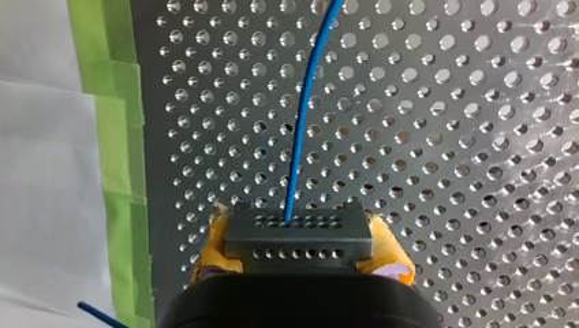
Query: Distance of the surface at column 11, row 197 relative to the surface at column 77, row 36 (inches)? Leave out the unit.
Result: 7.3
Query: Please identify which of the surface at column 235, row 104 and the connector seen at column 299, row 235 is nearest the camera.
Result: connector seen at column 299, row 235
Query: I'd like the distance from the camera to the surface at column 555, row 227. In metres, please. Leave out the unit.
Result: 0.274
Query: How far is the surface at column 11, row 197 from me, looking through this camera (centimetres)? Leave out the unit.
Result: 39.4
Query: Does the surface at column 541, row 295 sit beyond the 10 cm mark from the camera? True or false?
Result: true
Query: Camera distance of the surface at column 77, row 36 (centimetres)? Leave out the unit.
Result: 30.6
